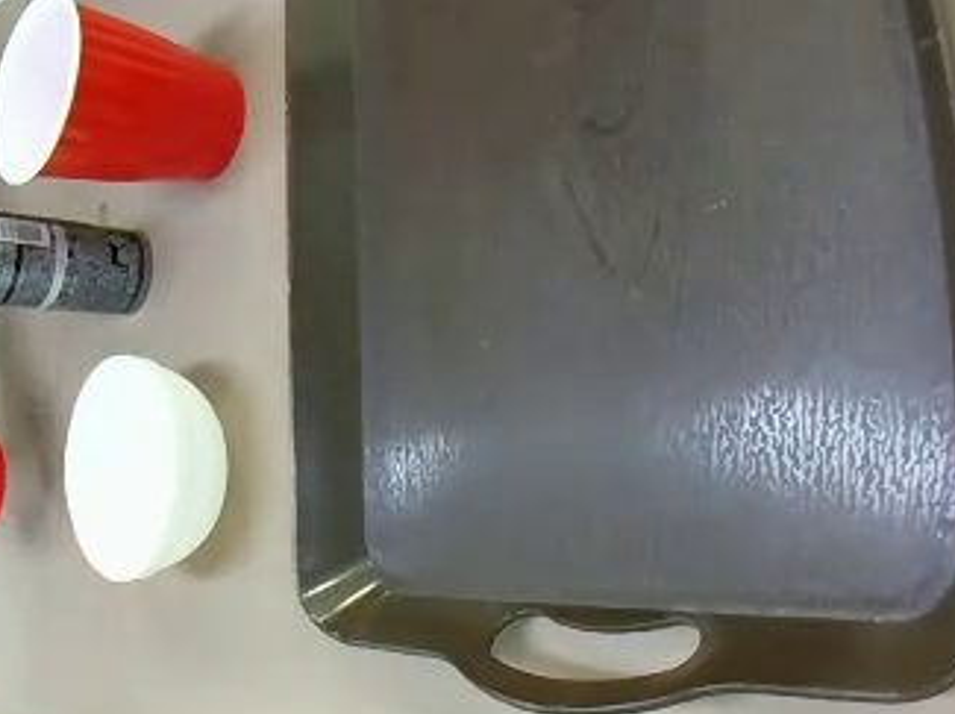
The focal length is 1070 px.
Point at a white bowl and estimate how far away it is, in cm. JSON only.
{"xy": [145, 451], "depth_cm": 52.1}
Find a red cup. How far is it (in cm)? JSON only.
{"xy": [98, 101], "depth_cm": 45.9}
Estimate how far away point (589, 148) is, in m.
0.362
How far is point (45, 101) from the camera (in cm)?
51.4
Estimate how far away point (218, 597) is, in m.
0.544
